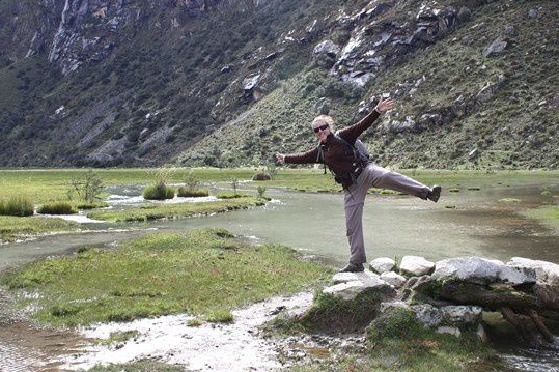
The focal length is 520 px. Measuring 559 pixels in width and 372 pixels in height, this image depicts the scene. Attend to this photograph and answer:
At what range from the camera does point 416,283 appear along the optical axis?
1096 centimetres

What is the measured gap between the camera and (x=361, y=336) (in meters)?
10.1

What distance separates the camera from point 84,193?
51.3 meters

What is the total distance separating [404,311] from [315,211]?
28.0 m

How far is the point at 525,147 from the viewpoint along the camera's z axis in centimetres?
7783

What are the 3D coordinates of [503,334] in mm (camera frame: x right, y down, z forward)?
(4628, 3063, 10575)

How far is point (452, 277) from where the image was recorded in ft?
34.5

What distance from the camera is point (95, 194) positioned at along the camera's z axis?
5247 cm

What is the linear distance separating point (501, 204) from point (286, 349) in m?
33.0

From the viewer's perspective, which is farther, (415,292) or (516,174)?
(516,174)

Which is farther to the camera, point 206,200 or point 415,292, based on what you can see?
point 206,200

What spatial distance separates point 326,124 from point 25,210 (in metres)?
31.3

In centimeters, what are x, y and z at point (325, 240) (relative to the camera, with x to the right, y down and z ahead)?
(221, 264, 2494)

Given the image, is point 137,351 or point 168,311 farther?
point 168,311

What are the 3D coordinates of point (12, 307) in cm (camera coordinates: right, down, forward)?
(-683, 312, 1367)

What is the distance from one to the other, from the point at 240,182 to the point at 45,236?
4938 centimetres

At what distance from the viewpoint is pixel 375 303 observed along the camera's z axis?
10740 mm

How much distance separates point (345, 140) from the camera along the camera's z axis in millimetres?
10996

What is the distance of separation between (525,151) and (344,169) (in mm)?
75349

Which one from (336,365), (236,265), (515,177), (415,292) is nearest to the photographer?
(336,365)

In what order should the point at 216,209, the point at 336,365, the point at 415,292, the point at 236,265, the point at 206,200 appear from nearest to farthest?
the point at 336,365 → the point at 415,292 → the point at 236,265 → the point at 216,209 → the point at 206,200

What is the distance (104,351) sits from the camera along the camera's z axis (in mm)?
10037

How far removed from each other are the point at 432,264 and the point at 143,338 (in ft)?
21.5
